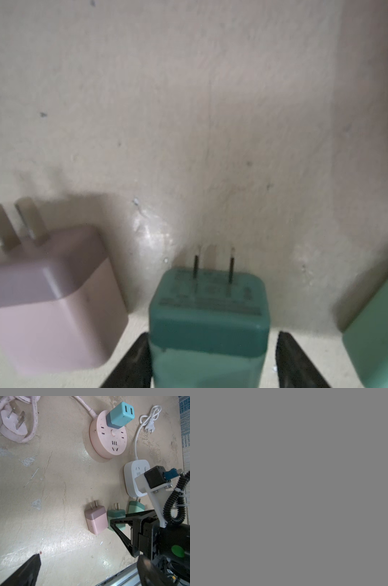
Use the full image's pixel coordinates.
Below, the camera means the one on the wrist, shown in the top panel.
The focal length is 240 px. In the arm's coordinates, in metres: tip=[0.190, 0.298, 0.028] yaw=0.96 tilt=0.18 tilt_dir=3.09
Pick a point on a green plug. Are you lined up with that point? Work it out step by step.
Green plug: pixel (207, 298)
Where the gripper would land: (213, 350)
Error right in the picture: about -0.002 m
Error up in the picture: about 0.024 m
Picture right, in the arm's axes = (cos(yaw), sin(yaw)) = (cos(0.96), sin(0.96)) = (0.574, 0.819)
Picture up, in the arm's axes = (-sin(yaw), cos(yaw)) = (-0.819, 0.574)
Move = error right * picture right + error up * picture up = -0.002 * (0.574, 0.819) + 0.024 * (-0.819, 0.574) = (-0.021, 0.012) m
Goal = tip + move = (0.190, 0.298) + (-0.021, 0.012) = (0.169, 0.310) m
Length of the move = sqrt((-0.021)^2 + 0.012^2) = 0.024 m
Lined up (within 0.02 m)? 0.024 >= 0.02, so no
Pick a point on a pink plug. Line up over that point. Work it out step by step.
Pink plug: pixel (42, 298)
Where the gripper would land: (213, 350)
Error right in the picture: about -0.053 m
Error up in the picture: about 0.029 m
Picture right, in the arm's axes = (cos(yaw), sin(yaw)) = (cos(0.96), sin(0.96)) = (0.574, 0.819)
Picture up, in the arm's axes = (-sin(yaw), cos(yaw)) = (-0.819, 0.574)
Move = error right * picture right + error up * picture up = -0.053 * (0.574, 0.819) + 0.029 * (-0.819, 0.574) = (-0.054, -0.027) m
Goal = tip + move = (0.190, 0.298) + (-0.054, -0.027) = (0.136, 0.271) m
Length of the move = sqrt((-0.054)^2 + (-0.027)^2) = 0.060 m
Lined up before the move (within 0.02 m)? 0.060 >= 0.02, so no
